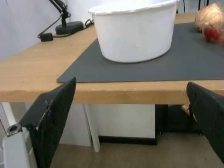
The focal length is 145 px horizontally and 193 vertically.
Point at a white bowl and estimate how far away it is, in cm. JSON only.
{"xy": [136, 31], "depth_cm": 29.7}
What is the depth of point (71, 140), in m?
1.260
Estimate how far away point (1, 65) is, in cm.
46.9
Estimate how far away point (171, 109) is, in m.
1.365
